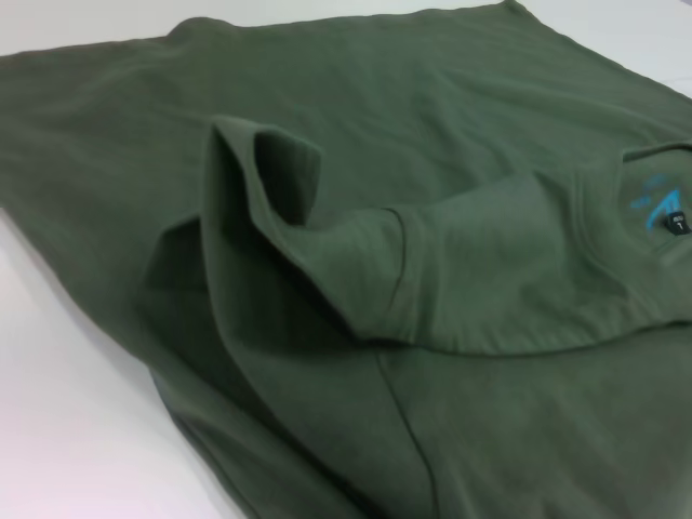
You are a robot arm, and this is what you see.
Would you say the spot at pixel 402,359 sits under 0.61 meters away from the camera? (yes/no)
Yes
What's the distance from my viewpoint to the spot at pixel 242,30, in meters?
Approx. 0.497 meters
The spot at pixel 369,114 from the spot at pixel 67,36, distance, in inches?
Approx. 8.1 inches
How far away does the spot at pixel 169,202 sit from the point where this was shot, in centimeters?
Approx. 31.4 centimeters
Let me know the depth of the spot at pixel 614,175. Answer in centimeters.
Approx. 40.7 centimeters
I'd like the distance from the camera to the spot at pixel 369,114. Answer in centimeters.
Approx. 42.6 centimeters
